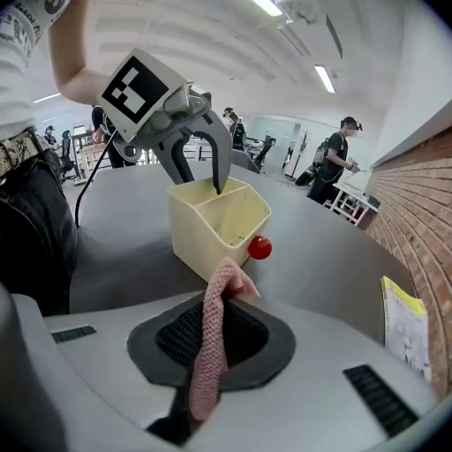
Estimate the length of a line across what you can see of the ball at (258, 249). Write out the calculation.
True size ≈ 3.1 cm
Edge pixels: (254, 259), (265, 237)
Size in the image = √((265 − 254)² + (259 − 237)²) = 25 px
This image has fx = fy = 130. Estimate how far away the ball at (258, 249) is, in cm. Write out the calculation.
Distance = focal length × true size ÷ size in the image = 130 × 3.1 ÷ 25 = 16.1 cm
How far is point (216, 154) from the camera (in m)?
0.165
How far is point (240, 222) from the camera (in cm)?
23.5
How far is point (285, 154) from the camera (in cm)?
427.8
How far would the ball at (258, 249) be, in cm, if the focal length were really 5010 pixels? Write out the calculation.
Distance = focal length × true size ÷ size in the image = 5010 × 3.1 ÷ 25 = 621.2 cm
